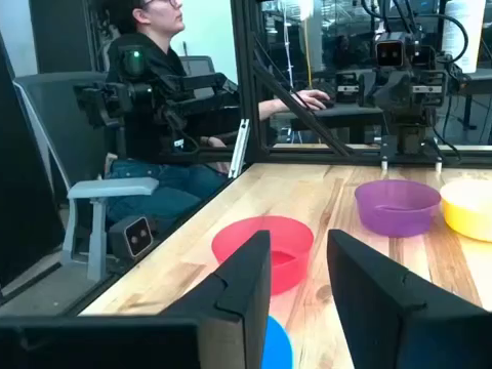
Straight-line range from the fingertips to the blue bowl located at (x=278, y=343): 172mm.
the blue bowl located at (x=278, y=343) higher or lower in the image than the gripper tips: Lower.
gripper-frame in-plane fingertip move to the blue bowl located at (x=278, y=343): 7mm to the left / 142mm down.
